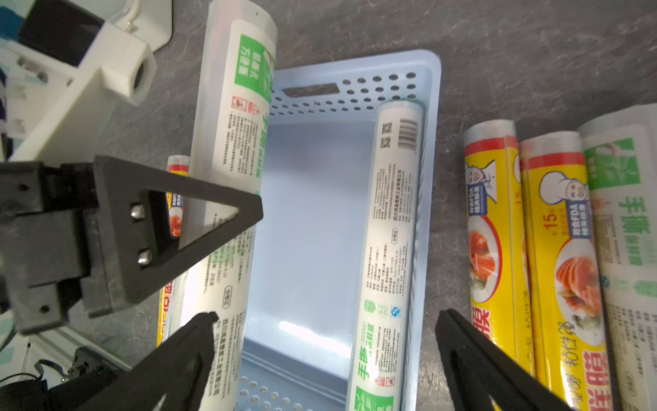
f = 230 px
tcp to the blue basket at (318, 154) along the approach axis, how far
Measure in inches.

9.3

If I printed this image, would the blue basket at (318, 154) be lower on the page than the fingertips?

no

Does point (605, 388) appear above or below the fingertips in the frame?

below

